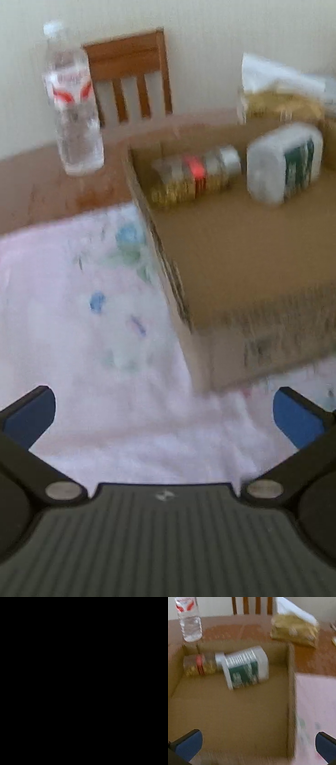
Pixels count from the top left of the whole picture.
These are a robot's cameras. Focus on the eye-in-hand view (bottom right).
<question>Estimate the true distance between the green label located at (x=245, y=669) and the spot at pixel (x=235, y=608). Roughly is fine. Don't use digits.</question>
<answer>Ninety-seven centimetres.</answer>
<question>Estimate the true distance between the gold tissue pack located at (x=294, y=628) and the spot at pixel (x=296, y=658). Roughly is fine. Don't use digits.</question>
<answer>Eight centimetres.</answer>
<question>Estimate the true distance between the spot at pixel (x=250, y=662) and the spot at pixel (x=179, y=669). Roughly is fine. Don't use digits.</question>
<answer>Seventeen centimetres.</answer>
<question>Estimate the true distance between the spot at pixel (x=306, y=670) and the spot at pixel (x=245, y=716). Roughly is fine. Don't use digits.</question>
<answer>Nineteen centimetres.</answer>
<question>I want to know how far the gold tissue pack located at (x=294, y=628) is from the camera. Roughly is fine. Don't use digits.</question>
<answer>Forty-five centimetres.</answer>
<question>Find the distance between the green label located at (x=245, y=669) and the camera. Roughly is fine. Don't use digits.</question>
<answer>Thirty-two centimetres.</answer>
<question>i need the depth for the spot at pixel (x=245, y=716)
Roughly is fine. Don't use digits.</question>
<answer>Thirty-one centimetres.</answer>
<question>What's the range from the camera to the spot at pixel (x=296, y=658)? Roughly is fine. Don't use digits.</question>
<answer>Forty-three centimetres.</answer>
